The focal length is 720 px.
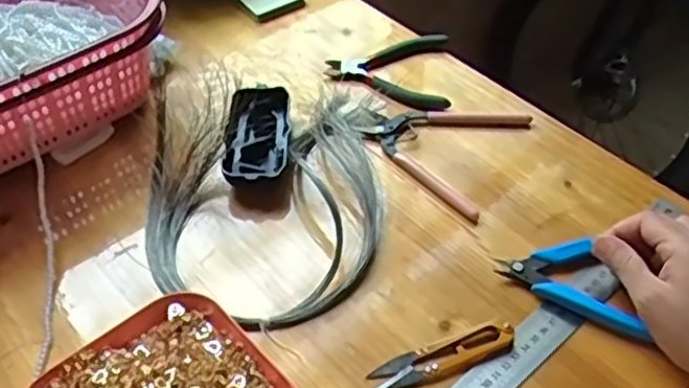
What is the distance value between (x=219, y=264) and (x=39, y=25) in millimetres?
292

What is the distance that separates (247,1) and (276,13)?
0.121 ft

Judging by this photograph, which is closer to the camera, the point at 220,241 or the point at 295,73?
the point at 220,241

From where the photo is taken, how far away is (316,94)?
671 millimetres

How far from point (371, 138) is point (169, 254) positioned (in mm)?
198

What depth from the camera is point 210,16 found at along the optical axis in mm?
768

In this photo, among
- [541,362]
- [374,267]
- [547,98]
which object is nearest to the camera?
[541,362]

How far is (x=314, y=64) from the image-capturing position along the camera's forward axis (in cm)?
70.6

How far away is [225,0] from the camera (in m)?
0.783

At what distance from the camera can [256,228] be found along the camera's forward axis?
570mm

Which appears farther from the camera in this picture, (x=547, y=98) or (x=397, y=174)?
(x=547, y=98)

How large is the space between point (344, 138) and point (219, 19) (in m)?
0.242

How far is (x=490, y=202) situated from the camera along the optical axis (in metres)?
0.577

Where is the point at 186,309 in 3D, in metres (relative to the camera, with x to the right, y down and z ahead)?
(-0.109, 0.079, 0.507)

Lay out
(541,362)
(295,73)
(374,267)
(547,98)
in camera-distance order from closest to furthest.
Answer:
(541,362)
(374,267)
(295,73)
(547,98)

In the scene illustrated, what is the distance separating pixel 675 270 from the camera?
46.5cm

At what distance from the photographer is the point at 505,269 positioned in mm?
528

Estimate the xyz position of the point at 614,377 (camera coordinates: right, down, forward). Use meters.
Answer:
(0.178, 0.120, 0.477)

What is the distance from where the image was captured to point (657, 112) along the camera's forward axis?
1.268 metres

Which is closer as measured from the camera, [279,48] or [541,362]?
[541,362]

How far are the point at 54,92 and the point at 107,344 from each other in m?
0.213

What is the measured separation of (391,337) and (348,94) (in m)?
0.258

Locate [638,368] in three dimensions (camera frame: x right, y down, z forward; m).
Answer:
(0.195, 0.116, 0.479)
